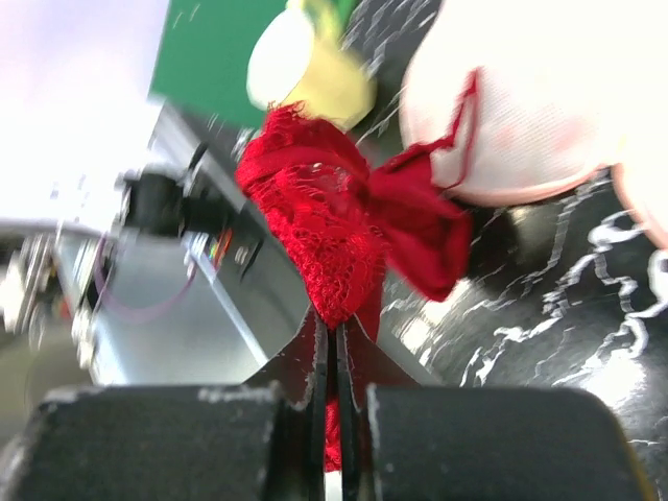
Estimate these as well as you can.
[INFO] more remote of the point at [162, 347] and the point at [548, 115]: The point at [162, 347]
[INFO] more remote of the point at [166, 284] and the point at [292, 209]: The point at [166, 284]
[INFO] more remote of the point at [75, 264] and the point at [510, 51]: The point at [75, 264]
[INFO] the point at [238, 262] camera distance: 569 millimeters
